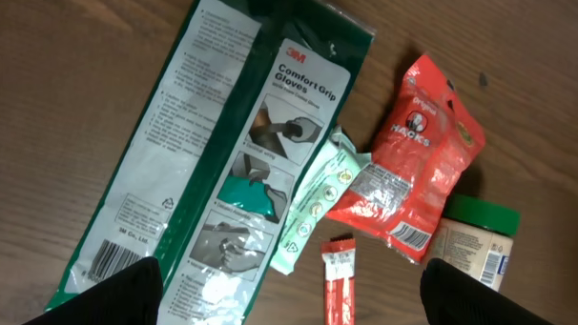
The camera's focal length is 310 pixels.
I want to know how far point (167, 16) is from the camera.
0.235 meters
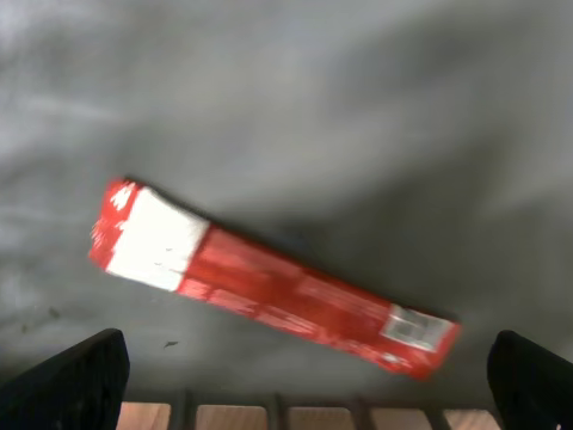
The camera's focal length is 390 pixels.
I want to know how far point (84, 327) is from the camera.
0.155 meters
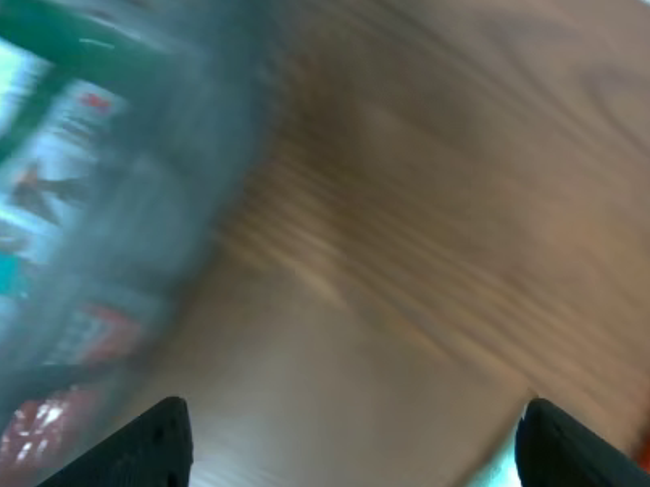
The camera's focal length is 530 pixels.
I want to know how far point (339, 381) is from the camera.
0.342 meters
